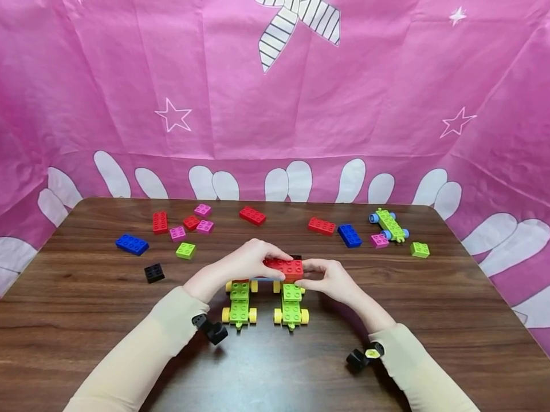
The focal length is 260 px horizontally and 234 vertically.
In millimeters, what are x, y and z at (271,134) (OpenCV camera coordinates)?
(-9, -178, 589)

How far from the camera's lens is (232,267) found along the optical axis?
0.398 metres

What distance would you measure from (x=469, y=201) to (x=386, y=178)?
200 millimetres

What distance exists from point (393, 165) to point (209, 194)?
484 mm

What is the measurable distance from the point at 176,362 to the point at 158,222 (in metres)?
0.336

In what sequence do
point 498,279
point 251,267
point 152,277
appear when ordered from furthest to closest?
point 498,279 → point 152,277 → point 251,267

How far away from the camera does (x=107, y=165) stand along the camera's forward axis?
62.9 cm

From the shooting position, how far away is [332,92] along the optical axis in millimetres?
528

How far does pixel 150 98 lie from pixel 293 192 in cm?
41.4

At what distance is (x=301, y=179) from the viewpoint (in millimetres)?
695

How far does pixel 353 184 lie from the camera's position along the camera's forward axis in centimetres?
71.6

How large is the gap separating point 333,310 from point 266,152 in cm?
40.7

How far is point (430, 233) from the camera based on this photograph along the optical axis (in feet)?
2.293

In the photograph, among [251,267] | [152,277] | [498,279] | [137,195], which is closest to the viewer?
[251,267]

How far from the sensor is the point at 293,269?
468 millimetres

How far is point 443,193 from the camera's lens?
28.77 inches

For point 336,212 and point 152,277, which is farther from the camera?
point 336,212

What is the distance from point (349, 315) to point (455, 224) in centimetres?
43.2

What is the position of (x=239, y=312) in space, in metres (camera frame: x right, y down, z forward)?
(-0.064, 0.209, 0.466)

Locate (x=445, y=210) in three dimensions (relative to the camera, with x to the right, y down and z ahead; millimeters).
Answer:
(467, 13, 742)

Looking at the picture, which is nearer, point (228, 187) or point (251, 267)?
point (251, 267)

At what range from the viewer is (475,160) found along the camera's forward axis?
0.621 meters
